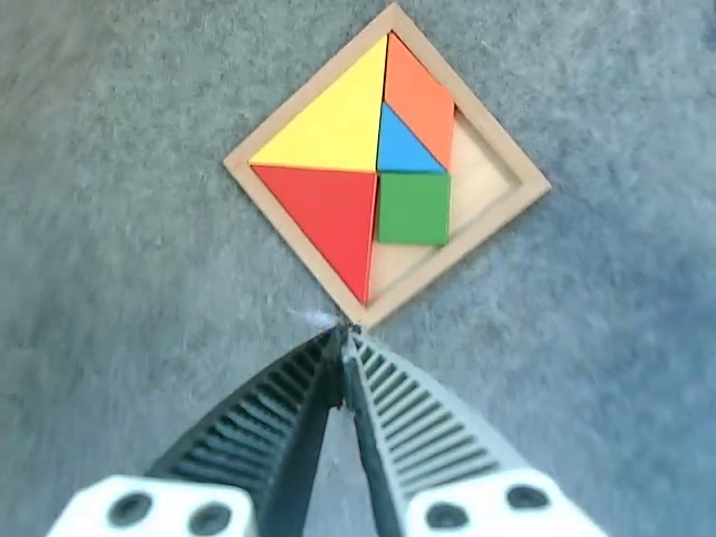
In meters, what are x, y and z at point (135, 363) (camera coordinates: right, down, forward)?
(-0.131, 0.056, 0.299)

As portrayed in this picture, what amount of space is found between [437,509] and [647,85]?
245 millimetres

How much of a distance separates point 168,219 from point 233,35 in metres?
0.11

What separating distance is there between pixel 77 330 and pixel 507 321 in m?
0.25

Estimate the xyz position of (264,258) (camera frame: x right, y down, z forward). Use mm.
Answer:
(-52, -5, 282)

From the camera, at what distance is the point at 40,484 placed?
0.32 metres

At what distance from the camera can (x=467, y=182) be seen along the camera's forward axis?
0.26 meters

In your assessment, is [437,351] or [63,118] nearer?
[437,351]

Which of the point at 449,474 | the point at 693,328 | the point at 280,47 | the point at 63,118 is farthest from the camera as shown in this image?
the point at 63,118

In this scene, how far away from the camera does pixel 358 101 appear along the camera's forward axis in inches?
10.20

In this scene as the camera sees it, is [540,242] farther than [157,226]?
No

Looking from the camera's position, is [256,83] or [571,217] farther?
[256,83]

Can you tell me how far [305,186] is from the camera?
0.27 m

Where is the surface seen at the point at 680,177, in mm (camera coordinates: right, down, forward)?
(154, -43, 242)

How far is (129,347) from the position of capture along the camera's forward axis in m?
0.30

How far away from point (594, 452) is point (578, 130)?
16.2cm

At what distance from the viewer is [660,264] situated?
0.808ft

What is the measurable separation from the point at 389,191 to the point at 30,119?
8.78 inches

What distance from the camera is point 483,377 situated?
0.27 metres

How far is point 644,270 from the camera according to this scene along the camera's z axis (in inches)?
9.75

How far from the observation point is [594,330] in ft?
0.83

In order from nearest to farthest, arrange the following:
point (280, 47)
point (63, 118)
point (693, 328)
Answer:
1. point (693, 328)
2. point (280, 47)
3. point (63, 118)

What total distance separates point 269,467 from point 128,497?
0.02 meters
